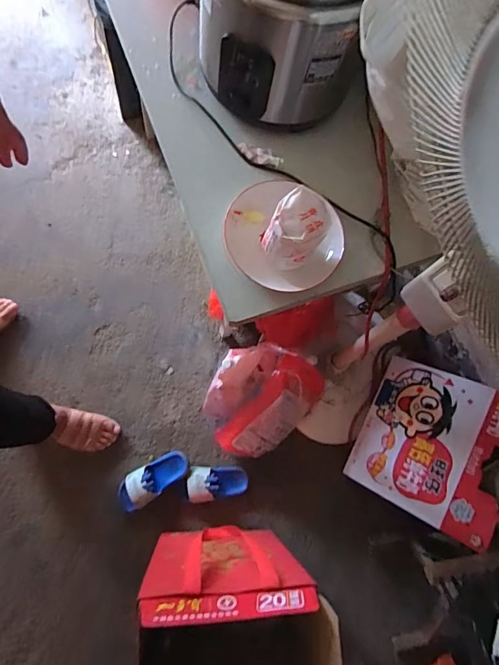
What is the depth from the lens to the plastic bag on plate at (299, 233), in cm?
63.9
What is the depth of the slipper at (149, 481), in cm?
102.0
